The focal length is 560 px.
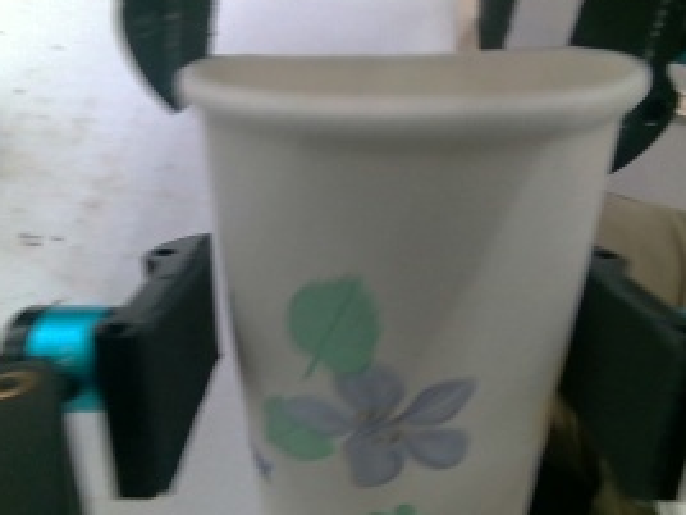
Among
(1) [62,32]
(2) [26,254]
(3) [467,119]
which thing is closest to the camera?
(3) [467,119]

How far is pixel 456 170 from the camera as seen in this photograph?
0.060m

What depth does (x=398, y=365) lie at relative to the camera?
73 millimetres

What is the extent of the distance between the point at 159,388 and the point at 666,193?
3.817ft

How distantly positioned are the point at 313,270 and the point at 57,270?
0.553ft

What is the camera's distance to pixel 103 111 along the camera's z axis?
0.245 metres

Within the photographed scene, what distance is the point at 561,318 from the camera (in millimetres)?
81

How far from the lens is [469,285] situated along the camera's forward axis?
6.9 cm

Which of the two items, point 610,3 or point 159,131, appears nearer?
point 610,3

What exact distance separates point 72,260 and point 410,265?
0.177 meters

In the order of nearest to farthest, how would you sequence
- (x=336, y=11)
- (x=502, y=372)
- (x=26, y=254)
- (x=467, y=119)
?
(x=467, y=119)
(x=502, y=372)
(x=26, y=254)
(x=336, y=11)

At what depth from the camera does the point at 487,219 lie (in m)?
0.064

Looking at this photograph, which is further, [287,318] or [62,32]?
[62,32]

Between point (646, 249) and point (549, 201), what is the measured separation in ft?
0.991

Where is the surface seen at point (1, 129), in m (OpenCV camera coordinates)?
(-0.147, -0.055, 0.235)

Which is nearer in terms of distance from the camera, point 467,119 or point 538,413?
point 467,119

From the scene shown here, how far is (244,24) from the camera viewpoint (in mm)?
286

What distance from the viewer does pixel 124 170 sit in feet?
0.752

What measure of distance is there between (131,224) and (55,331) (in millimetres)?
149

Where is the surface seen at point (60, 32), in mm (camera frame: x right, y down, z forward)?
(-139, -111, 270)

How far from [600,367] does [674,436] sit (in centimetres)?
1.5

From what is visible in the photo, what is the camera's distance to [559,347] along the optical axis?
8.4cm

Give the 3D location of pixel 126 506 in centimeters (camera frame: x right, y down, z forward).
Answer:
(-6.5, 7.5, 16.3)
